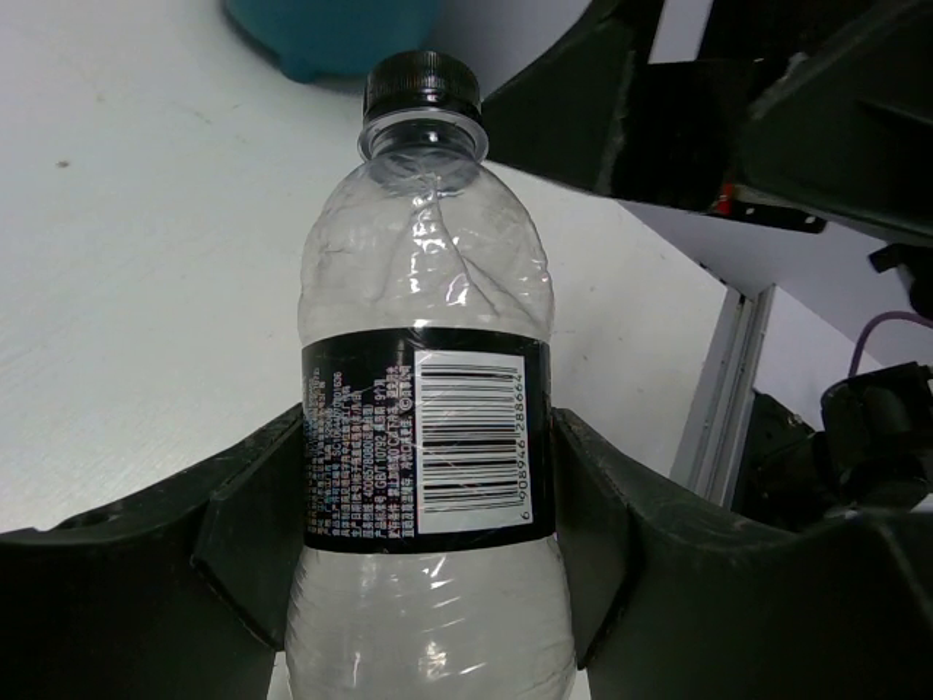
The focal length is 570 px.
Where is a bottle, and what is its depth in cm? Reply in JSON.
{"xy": [429, 591], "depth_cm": 10.3}
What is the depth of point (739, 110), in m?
0.183
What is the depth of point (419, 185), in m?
0.125
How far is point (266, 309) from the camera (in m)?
0.383
